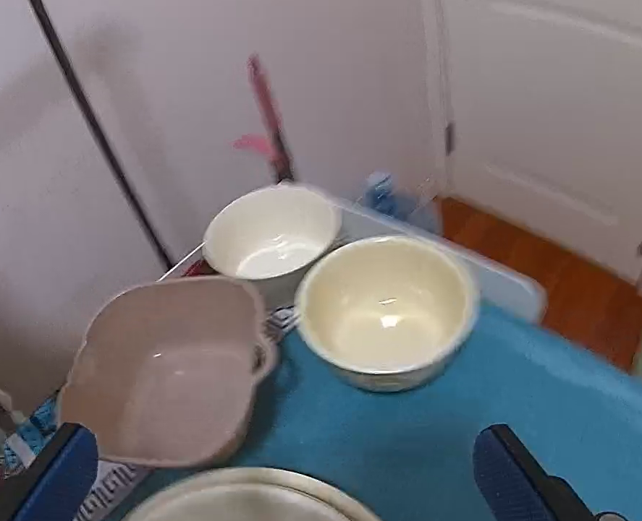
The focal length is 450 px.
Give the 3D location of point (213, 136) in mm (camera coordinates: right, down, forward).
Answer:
(-213, -253, 859)

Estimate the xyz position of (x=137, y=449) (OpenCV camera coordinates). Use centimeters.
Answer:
(-13.5, 14.0, 28.8)

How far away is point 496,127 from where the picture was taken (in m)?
1.292

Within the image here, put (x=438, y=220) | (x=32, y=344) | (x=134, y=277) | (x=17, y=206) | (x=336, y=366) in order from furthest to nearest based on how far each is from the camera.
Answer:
(x=438, y=220) → (x=134, y=277) → (x=32, y=344) → (x=17, y=206) → (x=336, y=366)

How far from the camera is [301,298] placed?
0.298 m

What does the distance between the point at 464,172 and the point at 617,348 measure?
2.566 feet

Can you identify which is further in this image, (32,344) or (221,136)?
(221,136)

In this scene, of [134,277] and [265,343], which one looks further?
[134,277]

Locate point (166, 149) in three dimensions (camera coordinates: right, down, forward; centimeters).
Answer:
(-28.8, -21.7, 79.4)

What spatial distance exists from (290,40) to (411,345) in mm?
803

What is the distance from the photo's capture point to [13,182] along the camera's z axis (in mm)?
596

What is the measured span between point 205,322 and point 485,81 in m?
1.216

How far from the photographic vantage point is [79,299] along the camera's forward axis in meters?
0.771

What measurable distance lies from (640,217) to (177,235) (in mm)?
1278

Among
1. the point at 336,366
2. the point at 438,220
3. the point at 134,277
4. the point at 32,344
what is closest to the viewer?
the point at 336,366

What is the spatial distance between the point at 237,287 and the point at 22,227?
21.93 inches

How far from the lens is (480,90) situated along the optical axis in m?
1.242

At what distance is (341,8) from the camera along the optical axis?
950 millimetres

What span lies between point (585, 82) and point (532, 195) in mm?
456

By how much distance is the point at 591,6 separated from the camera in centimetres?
83.6

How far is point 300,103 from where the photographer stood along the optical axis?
98.4 centimetres

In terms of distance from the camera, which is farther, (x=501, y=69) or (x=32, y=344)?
(x=501, y=69)

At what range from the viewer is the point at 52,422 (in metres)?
0.310
